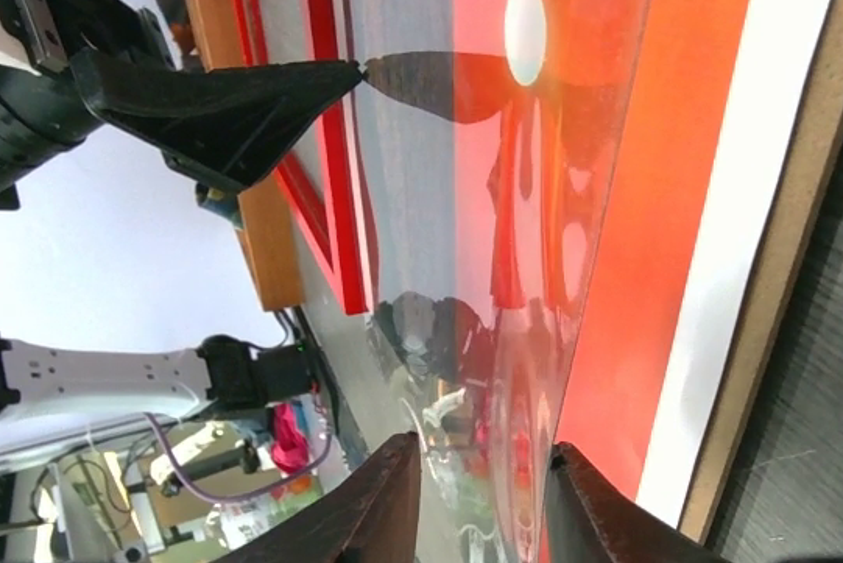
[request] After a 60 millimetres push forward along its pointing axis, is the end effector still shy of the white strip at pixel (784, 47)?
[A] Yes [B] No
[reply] B
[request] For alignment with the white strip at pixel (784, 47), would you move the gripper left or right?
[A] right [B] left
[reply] A
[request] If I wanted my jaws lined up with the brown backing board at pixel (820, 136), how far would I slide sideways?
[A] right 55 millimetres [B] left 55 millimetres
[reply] A
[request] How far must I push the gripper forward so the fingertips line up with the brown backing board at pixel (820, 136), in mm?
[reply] 14 millimetres
